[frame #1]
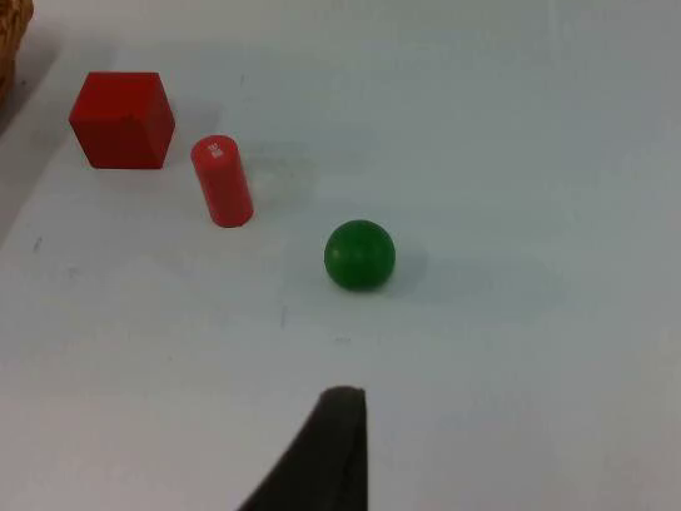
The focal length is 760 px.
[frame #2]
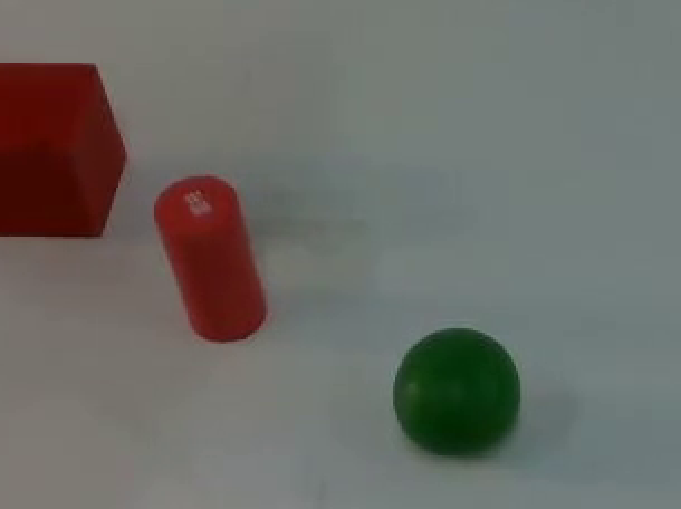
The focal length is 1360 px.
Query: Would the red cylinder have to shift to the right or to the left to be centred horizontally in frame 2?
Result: right
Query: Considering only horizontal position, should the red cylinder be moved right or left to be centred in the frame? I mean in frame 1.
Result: right
